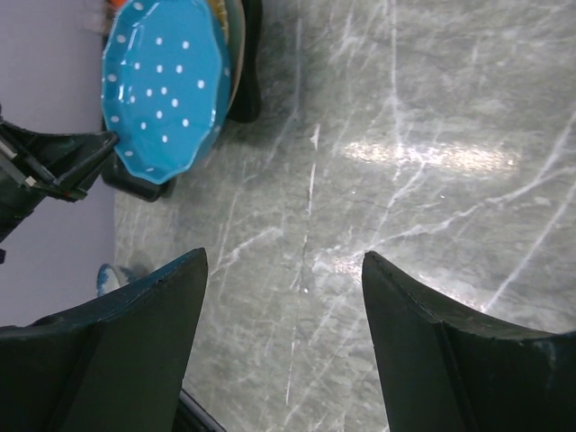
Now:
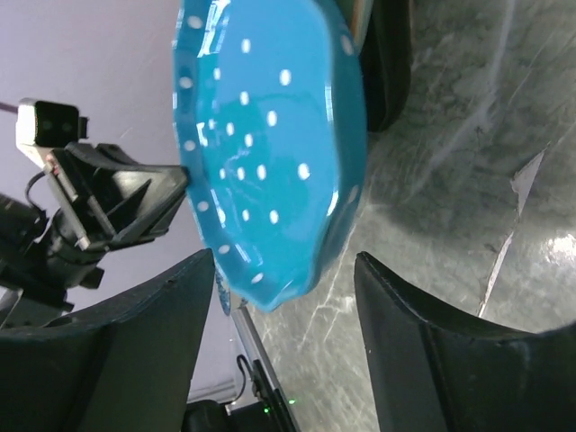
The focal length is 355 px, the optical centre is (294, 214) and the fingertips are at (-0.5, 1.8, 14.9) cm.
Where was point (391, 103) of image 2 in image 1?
[254, 107]
